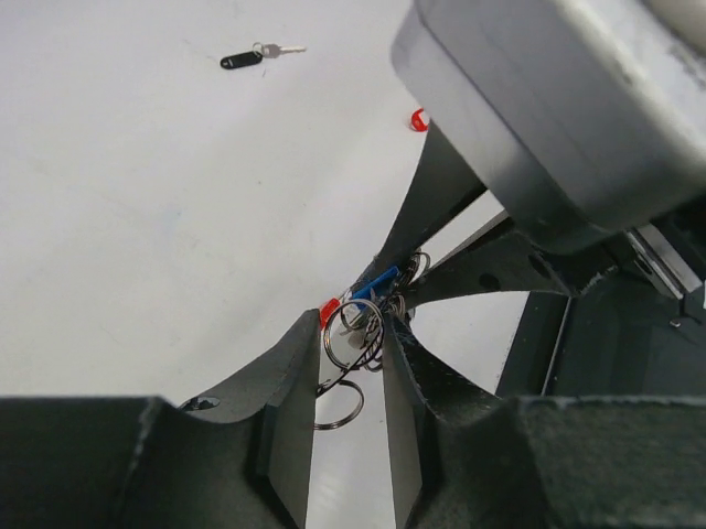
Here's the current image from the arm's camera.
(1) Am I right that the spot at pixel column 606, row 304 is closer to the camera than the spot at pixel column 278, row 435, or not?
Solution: nope
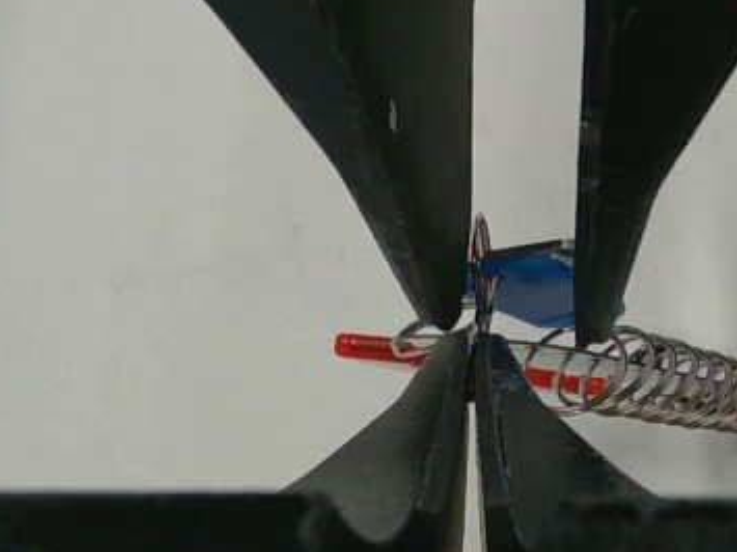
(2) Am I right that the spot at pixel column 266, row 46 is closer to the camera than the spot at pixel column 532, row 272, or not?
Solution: yep
